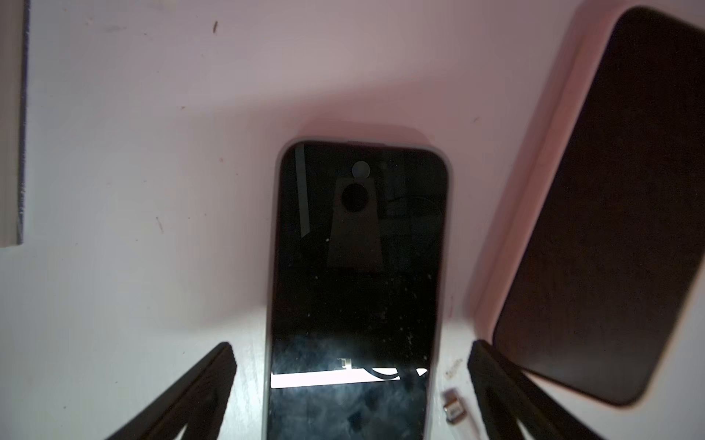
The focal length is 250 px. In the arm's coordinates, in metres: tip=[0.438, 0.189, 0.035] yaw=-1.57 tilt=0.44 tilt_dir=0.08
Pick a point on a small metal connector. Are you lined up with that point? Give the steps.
Small metal connector: pixel (453, 411)
Where the gripper would land: (350, 335)
Error right in the picture ≈ 0.050 m
Error up in the picture ≈ -0.039 m
Picture right, in the arm's axes = (cos(yaw), sin(yaw)) = (cos(-1.57), sin(-1.57)) = (0.001, -1.000)
Picture up, in the arm's axes = (-sin(yaw), cos(yaw)) = (1.000, 0.001)
Move = error right · picture right + error up · picture up = 0.050 · (0.001, -1.000) + (-0.039) · (1.000, 0.001) = (-0.039, -0.050) m
Target = tip + move = (0.438, 0.189) + (-0.039, -0.050) = (0.399, 0.139) m
Distance to move = √((-0.039)² + (-0.050)²) = 0.063 m
Lined up (within 0.02 m)? 0.063 ≥ 0.02, so no
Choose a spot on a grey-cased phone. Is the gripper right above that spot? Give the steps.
Grey-cased phone: pixel (359, 266)
Where the gripper would land: (350, 335)
Error right in the picture ≈ 0.003 m
Error up in the picture ≈ 0.029 m
Picture right, in the arm's axes = (cos(yaw), sin(yaw)) = (cos(-1.57), sin(-1.57)) = (0.001, -1.000)
Picture up, in the arm's axes = (-sin(yaw), cos(yaw)) = (1.000, 0.001)
Move = error right · picture right + error up · picture up = 0.003 · (0.001, -1.000) + 0.029 · (1.000, 0.001) = (0.029, -0.003) m
Target = tip + move = (0.438, 0.189) + (0.029, -0.003) = (0.467, 0.186) m
Distance to move = √(0.029² + (-0.003)²) = 0.029 m
Lined up (within 0.02 m)? 0.029 ≥ 0.02, so no
